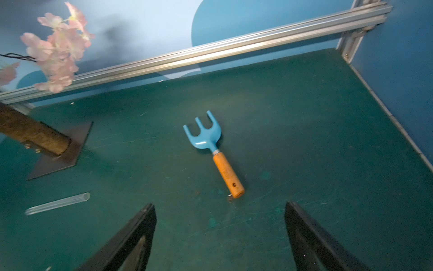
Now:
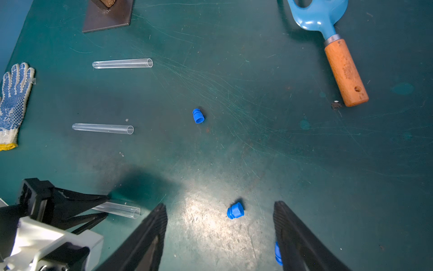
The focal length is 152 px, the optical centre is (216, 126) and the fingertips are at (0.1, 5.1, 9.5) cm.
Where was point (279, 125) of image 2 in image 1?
[194, 229]
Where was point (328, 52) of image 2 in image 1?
[214, 162]
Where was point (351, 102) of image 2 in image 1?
[234, 195]
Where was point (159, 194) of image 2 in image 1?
out of view
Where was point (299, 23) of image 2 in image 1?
[195, 145]
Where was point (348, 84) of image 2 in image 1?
[228, 182]
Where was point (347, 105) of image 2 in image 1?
[234, 197]
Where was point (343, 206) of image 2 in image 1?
out of view
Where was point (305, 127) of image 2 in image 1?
[212, 224]
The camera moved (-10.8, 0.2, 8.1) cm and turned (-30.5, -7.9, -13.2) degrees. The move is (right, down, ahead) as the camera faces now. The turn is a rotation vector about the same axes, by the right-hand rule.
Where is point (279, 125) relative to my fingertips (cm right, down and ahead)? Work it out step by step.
Match in image 1: (194, 229)
Lens distortion: small
Without the rotation = (194, 229) rotated by (30.5, 7.9, 13.2) degrees = (207, 132)
Shift in x = 207 - 279 = -72 px
Pixels from centre = 207 - 216 = -9 px
Depth = (focal length × move right - pixels from centre × move ahead) / shift = (152 × (-10.8) - (-9) × 8.1) / (-72) = (-1641.6 - (-72.9)) / (-72) = -1568.7 / (-72) = 21.8 cm
Right of the camera = (x - centre x) × depth / focal length = (279 - 216) × 21.8 / 152 = 9.0 cm
Down from the camera = (y - centre y) × depth / focal length = (125 - 126) × 21.8 / 152 = -0.1 cm
Offset = (right, down, depth) - fingertips = (9.0, -0.1, 21.8) - (0.1, 5.1, 9.5) = (8.9, -5.2, 12.3) cm
Between the fingers? no
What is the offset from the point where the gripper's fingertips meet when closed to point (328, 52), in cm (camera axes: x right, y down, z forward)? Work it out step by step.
Match in image 1: (214, 162)
Lens distortion: small
Without the rotation = (214, 162) rotated by (30.5, 7.9, 13.2) degrees = (237, 81)
Shift in x = 237 - 328 = -91 px
Pixels from centre = 237 - 216 = 21 px
Depth = (focal length × move right - pixels from centre × move ahead) / shift = (152 × (-10.8) - 21 × 8.1) / (-91) = (-1641.6 - 170.1) / (-91) = -1811.7 / (-91) = 19.9 cm
Right of the camera ≈ 14.7 cm
Down from the camera ≈ -9.0 cm
Offset = (right, down, depth) - fingertips = (14.7, -9.0, 19.9) - (0.1, 5.1, 9.5) = (14.6, -14.1, 10.4) cm
Between the fingers? no
